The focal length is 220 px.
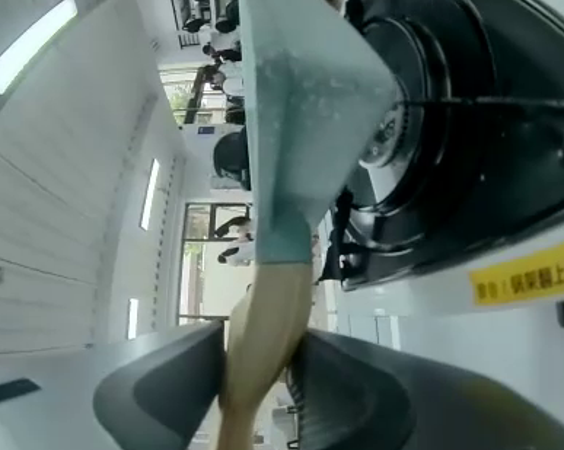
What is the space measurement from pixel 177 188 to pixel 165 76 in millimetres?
4795

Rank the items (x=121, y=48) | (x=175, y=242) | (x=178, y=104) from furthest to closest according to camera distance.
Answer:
(x=178, y=104) > (x=175, y=242) > (x=121, y=48)

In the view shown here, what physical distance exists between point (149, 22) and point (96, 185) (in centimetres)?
656.1

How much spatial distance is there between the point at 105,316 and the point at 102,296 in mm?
247

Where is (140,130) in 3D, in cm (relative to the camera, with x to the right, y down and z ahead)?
(-221.7, -150.0, 287.2)

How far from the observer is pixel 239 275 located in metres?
4.400

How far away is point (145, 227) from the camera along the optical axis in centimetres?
273.8

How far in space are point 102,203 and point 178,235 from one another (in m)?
1.993

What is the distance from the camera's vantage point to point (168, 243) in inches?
158.38

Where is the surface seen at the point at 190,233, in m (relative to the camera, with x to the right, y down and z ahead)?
(-1.963, 0.200, 4.451)

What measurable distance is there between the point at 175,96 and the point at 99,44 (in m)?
4.258

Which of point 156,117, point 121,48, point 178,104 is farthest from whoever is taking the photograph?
point 178,104

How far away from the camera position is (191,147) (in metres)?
4.620

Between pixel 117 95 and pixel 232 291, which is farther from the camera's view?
pixel 232 291

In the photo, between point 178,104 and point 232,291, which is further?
point 178,104

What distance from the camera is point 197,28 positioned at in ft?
6.414

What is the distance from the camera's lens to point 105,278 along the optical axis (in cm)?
213.7

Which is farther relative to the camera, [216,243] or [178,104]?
[178,104]

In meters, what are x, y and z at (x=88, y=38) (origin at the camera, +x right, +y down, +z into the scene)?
(-2.127, -2.100, 1.414)

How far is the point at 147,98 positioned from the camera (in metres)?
3.086

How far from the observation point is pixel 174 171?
14.493ft

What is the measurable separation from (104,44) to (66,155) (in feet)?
5.177

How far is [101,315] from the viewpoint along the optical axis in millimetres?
1999
